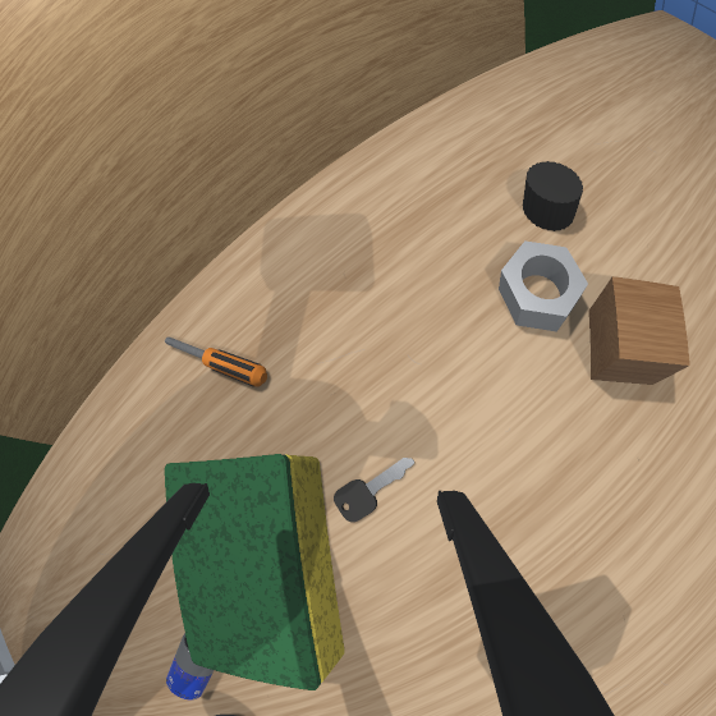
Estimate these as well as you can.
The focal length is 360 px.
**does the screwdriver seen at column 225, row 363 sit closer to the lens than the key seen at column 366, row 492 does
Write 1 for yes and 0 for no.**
0

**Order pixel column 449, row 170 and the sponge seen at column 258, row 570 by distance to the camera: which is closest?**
the sponge seen at column 258, row 570

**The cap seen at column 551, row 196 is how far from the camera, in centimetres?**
15.5 centimetres

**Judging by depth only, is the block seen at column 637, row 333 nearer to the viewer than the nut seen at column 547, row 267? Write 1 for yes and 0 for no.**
1

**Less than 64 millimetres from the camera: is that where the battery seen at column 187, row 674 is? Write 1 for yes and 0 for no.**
0

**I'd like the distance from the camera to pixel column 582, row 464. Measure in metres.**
0.140 metres

